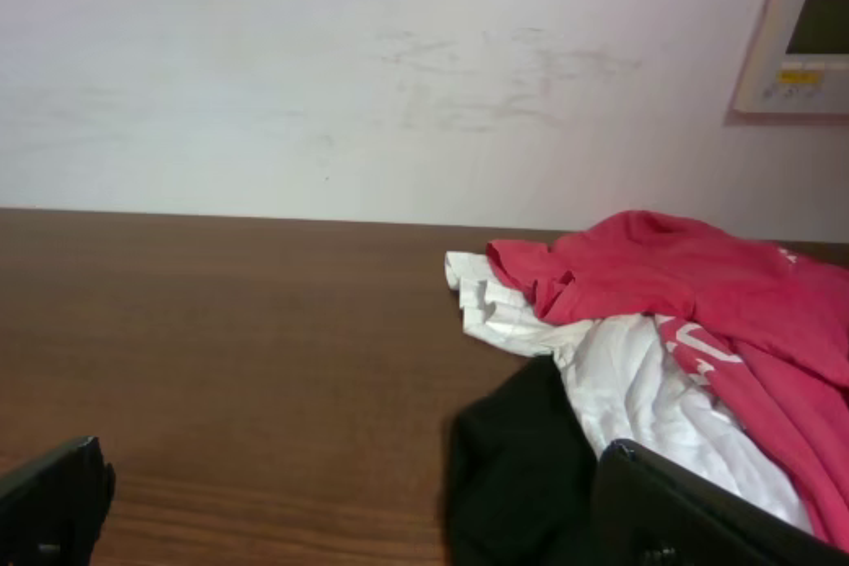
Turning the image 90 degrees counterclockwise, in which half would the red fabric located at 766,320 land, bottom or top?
top
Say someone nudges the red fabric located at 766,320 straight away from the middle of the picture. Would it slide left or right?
right
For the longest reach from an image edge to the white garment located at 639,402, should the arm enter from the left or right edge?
left
